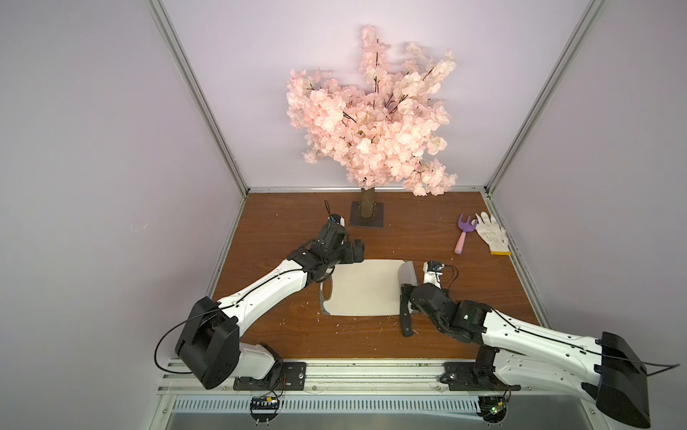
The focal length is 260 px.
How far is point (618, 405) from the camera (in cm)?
41.3
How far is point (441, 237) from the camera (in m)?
1.066
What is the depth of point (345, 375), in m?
0.763
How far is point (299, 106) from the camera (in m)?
0.638
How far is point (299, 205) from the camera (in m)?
1.180
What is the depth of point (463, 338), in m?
0.554
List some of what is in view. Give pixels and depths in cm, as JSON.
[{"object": "purple pink garden fork", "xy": [467, 226], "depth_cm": 107.5}, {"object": "pink cherry blossom tree", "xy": [385, 129], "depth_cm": 65.9}, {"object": "white work glove yellow cuff", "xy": [496, 237], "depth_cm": 105.4}, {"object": "dark metal tree base plate", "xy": [356, 218], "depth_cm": 112.5}, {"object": "aluminium front rail", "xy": [320, 377], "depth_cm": 76.2}]
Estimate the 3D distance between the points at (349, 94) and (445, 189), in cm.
40.7
